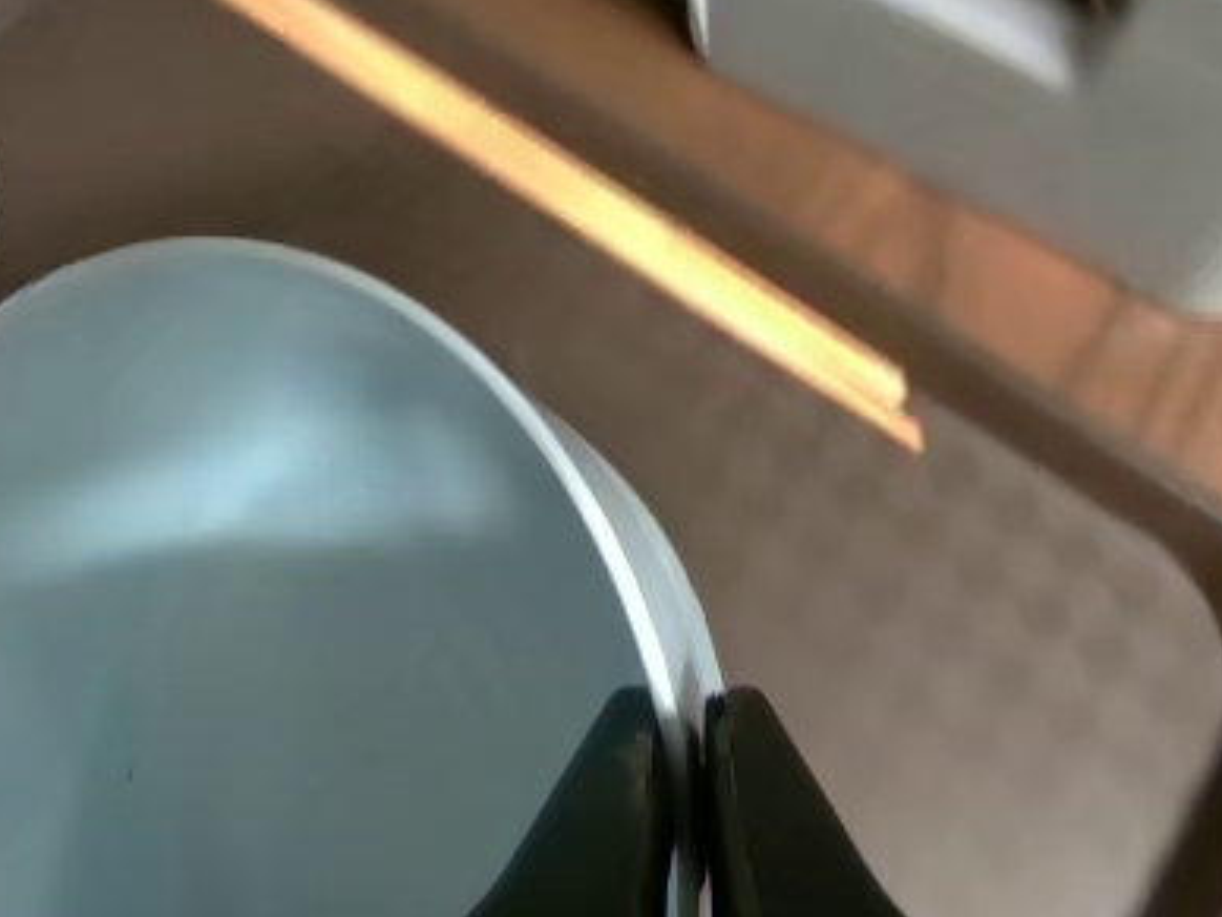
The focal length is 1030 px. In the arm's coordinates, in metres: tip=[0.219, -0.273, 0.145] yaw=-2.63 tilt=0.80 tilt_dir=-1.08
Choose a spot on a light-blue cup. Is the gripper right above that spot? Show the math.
Light-blue cup: pixel (184, 631)
Spot straight below the gripper: (673, 742)
Gap right in the picture: about -0.071 m
Gap up in the picture: about 0.014 m
Picture right, in the arm's axes = (cos(yaw), sin(yaw)) = (cos(-2.63), sin(-2.63)) = (-0.872, -0.490)
Picture up, in the arm's axes = (-sin(yaw), cos(yaw)) = (0.490, -0.872)
Move = gap right * picture right + gap up * picture up = -0.071 * (-0.872, -0.490) + 0.014 * (0.490, -0.872) = (0.069, 0.023) m
Target = tip + move = (0.219, -0.273) + (0.069, 0.023) = (0.288, -0.250) m
Length of the move = sqrt(0.069^2 + 0.023^2) = 0.073 m
Lined up (within 0.02 m)? 0.073 >= 0.02, so no
